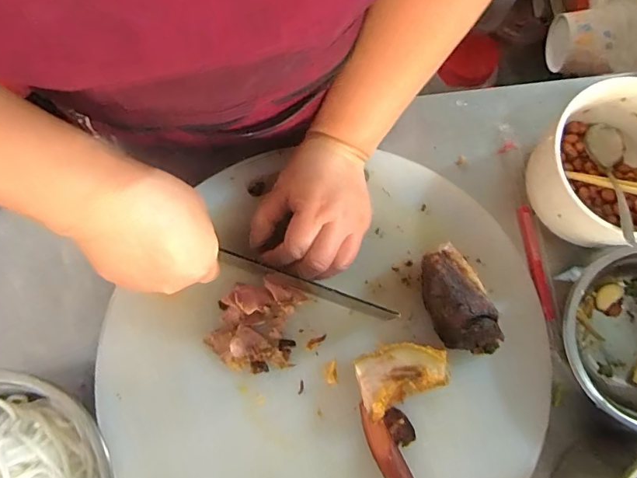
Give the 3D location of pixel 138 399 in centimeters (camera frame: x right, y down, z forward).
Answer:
(-15.0, 13.5, 39.2)

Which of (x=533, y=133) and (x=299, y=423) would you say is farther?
(x=533, y=133)

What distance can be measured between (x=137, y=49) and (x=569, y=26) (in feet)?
2.691

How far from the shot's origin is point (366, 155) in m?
0.392

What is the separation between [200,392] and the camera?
392 mm

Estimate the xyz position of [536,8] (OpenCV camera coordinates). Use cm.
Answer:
(58.1, -61.4, 115.3)

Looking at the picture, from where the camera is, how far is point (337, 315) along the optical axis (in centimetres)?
40.2

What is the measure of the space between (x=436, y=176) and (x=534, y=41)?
1.027m

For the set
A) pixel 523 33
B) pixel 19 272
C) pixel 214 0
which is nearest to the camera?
pixel 214 0

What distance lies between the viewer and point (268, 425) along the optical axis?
0.384 metres

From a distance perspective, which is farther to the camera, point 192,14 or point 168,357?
point 168,357

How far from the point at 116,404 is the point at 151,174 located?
0.697ft

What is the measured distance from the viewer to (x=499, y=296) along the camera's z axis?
39.9cm

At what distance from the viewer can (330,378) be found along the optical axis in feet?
1.258

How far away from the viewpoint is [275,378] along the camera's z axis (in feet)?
1.283

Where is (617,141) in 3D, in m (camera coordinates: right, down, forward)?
(0.286, -0.093, 0.408)

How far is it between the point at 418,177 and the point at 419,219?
0.137 feet

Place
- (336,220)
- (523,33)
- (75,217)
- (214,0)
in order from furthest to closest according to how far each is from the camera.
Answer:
(523,33)
(336,220)
(75,217)
(214,0)

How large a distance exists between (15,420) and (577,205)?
475 mm

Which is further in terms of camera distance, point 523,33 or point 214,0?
point 523,33

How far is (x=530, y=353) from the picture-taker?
38.3 centimetres

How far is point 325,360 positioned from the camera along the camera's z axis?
39.1 cm

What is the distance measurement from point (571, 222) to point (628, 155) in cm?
12.3
